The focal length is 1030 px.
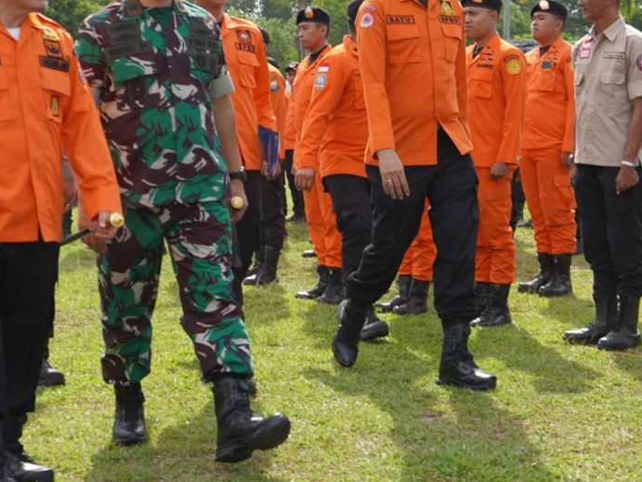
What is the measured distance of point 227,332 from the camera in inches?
167

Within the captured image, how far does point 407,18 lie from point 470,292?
148 centimetres

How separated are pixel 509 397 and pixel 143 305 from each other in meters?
1.96

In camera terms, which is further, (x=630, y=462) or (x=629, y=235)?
(x=629, y=235)

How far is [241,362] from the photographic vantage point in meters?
4.20

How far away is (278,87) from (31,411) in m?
6.03

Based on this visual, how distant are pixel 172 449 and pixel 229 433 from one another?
51 centimetres

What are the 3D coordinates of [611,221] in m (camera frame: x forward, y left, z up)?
(6.43, -1.82, 0.12)

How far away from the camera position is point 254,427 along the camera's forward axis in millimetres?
4064

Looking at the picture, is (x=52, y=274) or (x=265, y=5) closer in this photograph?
(x=52, y=274)

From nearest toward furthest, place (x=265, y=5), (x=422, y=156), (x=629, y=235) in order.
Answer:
(x=422, y=156) → (x=629, y=235) → (x=265, y=5)

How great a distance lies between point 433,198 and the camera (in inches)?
215

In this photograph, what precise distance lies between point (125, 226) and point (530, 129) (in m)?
4.98

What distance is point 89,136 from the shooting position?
13.1 ft

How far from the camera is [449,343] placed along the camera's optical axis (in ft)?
17.8

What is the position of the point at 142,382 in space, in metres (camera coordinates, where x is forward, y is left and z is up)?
(5.63, 0.98, -0.78)

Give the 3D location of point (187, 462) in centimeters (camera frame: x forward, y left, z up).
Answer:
(433, 56, -93)

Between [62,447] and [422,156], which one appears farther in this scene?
[422,156]

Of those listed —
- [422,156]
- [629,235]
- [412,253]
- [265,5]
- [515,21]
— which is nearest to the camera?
[422,156]

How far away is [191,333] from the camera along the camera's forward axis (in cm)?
427

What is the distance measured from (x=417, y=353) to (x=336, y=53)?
7.46ft

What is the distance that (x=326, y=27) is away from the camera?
8.71 meters

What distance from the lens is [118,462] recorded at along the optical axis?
4.34m
